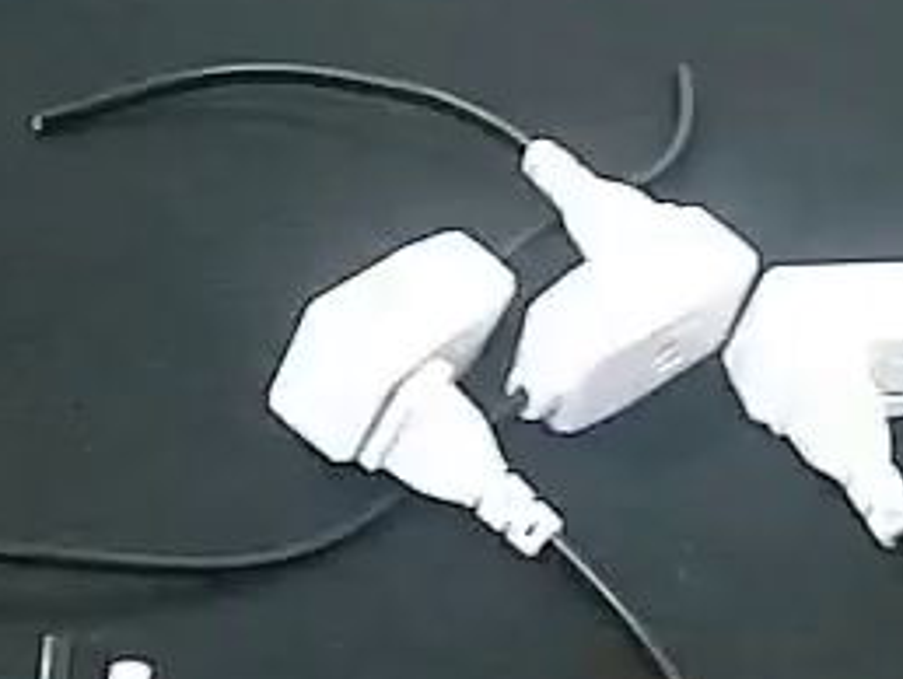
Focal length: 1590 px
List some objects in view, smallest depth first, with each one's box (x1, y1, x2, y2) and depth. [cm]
1. white plug with cable: [270, 231, 560, 556]; 28.3 cm
2. white plug with cable: [508, 140, 760, 434]; 31.0 cm

